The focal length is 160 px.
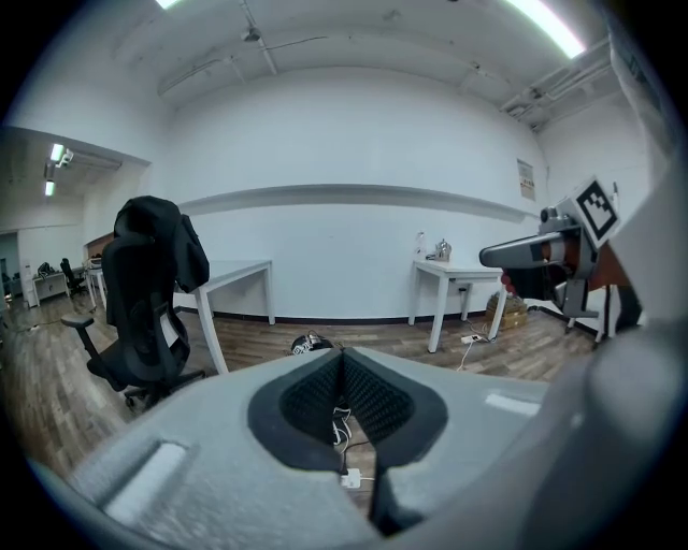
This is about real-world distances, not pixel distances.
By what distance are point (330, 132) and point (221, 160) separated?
121.9cm

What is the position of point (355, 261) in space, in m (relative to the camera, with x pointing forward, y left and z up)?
(1.706, -0.122, 0.110)

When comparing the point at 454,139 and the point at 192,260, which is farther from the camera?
the point at 454,139

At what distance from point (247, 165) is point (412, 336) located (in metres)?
2.47

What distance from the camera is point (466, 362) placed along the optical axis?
108.5 centimetres

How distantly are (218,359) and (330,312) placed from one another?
1.20m

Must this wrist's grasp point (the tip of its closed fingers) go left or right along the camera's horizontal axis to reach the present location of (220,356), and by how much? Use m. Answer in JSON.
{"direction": "left", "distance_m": 0.808}

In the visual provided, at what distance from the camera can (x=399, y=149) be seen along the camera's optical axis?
1.35 m

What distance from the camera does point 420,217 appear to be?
161.8 cm

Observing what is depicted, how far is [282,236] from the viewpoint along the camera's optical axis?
1.66m

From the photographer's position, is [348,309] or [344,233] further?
[348,309]

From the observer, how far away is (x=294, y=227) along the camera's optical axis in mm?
1637

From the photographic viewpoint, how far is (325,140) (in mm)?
1332

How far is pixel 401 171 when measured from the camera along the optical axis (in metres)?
1.40

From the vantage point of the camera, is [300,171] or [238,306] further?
[238,306]

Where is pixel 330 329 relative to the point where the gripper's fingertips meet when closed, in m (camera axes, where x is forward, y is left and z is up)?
(1.634, 0.155, -0.585)

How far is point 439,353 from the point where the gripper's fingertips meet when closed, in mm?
1578

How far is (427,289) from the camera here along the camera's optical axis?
5.810 feet

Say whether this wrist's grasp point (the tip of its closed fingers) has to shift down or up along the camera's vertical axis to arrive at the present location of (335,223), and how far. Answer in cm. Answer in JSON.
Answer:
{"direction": "up", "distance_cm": 54.8}

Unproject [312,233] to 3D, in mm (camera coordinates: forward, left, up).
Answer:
(1651, 327, 400)

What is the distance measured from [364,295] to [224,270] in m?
1.38

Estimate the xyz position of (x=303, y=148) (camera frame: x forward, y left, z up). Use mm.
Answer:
(1345, 392, 1209)

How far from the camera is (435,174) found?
1.40 meters

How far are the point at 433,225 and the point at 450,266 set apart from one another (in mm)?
638

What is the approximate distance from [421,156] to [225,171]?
6.829 feet
